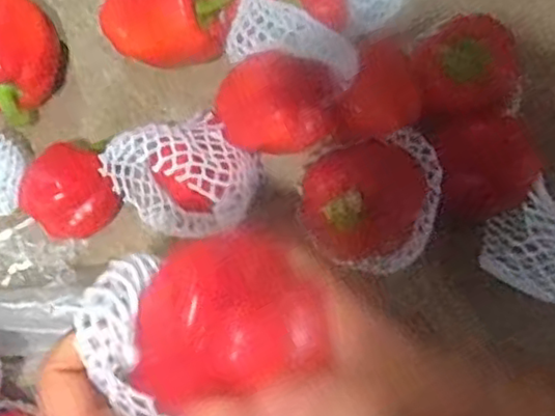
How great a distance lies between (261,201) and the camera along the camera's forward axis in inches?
24.00

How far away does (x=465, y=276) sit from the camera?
22.98 inches

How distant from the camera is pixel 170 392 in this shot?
0.986 ft

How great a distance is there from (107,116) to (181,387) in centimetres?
39.8

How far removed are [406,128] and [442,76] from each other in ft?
0.167

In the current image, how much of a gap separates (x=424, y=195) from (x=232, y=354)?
0.312 m

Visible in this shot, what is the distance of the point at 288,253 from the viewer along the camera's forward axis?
352mm

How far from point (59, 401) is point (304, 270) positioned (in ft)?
0.440

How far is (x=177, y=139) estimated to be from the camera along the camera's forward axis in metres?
0.515

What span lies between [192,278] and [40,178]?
31.6cm

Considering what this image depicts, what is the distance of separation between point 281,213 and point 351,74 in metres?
0.141

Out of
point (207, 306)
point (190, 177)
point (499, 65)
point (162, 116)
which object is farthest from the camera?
point (162, 116)

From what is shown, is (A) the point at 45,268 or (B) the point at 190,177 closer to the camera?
(B) the point at 190,177

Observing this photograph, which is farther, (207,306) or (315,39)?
(315,39)

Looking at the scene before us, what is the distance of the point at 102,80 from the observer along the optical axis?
64.4 centimetres

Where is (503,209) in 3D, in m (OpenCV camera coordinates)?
(0.181, 0.001, 0.569)

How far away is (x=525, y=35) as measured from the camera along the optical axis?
659 millimetres

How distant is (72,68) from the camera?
0.644 metres

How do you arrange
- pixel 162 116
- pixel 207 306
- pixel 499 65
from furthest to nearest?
pixel 162 116 > pixel 499 65 > pixel 207 306

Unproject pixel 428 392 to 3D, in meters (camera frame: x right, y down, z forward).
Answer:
(0.071, 0.088, 0.333)

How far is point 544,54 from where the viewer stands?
2.140 ft

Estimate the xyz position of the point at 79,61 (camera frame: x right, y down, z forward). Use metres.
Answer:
(-0.193, -0.142, 0.645)

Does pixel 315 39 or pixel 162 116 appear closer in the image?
pixel 315 39
